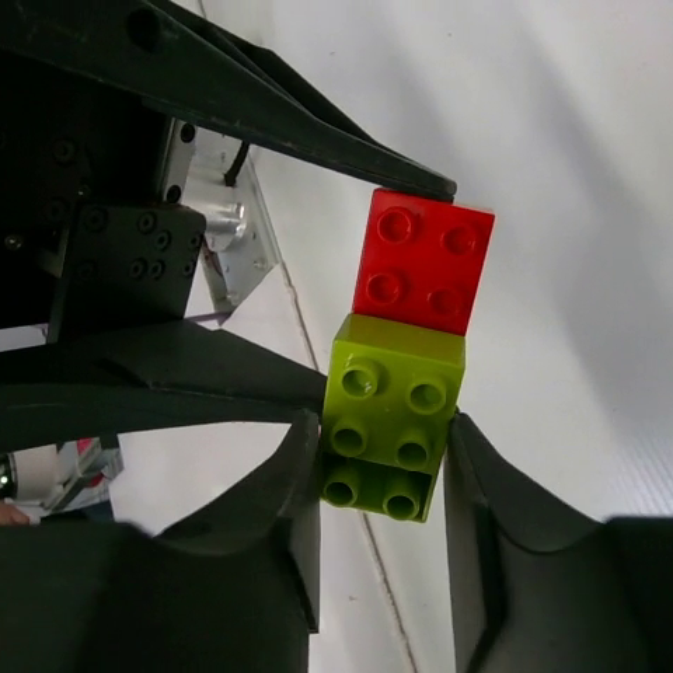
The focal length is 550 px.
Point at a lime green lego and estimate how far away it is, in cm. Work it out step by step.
Position in the image: (396, 372)
Edge pixels: (365, 509), (406, 324)
Apparent size = √((406 − 365)² + (509 − 324)²) = 189 px
Physical size ≈ 4.8 cm
Depth = focal length × physical size / apparent size = 550 × 4.8 / 189 = 14.0 cm
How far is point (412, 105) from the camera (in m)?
0.372
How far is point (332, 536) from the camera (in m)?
0.069
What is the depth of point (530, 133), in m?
0.309
